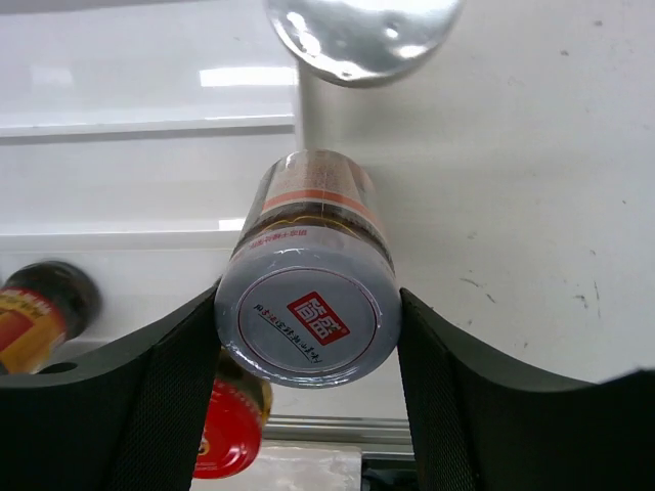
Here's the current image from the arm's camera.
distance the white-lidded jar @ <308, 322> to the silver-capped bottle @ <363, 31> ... 87mm
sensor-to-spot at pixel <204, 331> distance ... 121mm
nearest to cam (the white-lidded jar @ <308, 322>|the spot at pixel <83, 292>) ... the white-lidded jar @ <308, 322>
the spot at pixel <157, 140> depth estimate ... 270mm
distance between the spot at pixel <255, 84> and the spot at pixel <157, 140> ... 79mm
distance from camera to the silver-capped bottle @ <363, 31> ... 112mm
